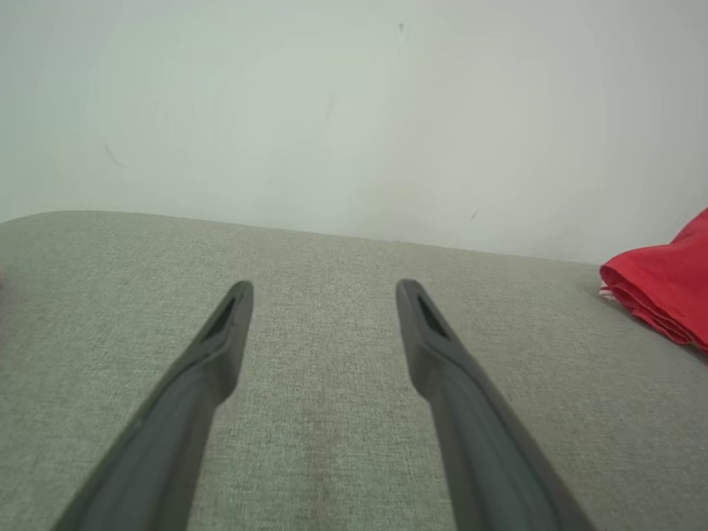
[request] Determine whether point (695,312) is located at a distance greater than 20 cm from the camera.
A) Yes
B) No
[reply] A
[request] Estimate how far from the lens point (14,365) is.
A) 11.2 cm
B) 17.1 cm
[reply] B
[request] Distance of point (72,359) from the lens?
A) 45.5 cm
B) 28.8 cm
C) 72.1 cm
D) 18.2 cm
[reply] D
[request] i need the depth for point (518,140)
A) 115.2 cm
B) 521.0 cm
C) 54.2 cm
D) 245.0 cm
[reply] C
